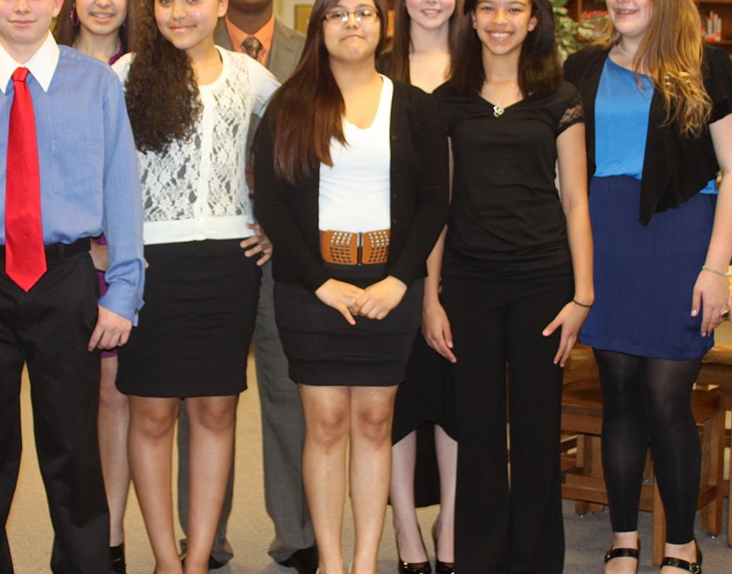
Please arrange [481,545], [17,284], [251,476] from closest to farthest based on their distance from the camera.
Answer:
[17,284], [481,545], [251,476]

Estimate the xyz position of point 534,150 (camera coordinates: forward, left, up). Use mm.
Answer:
(2877, -410, 332)

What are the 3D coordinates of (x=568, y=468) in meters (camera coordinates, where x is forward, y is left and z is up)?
(4.04, -0.69, -0.62)

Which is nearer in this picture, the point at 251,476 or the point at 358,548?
the point at 358,548

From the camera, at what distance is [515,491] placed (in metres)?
3.03

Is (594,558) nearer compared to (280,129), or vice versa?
(280,129)

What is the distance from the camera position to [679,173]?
3.01m

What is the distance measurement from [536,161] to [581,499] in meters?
1.28

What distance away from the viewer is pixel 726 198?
3.00 meters

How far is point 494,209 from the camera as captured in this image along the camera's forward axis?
2.89 m

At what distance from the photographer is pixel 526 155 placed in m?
2.88

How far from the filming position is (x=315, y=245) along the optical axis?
2.83 m

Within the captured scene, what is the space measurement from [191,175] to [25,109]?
1.41 feet

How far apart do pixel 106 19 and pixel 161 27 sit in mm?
314

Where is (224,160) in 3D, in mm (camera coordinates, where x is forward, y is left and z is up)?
(2829, 340, 304)

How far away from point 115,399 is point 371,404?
0.69m

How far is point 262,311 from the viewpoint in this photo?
324cm

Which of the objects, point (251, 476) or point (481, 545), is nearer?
point (481, 545)

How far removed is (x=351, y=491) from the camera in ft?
9.87

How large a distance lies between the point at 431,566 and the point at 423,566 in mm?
58

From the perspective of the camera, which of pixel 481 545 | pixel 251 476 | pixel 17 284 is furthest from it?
pixel 251 476

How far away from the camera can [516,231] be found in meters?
2.88

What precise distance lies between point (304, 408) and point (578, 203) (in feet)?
2.79
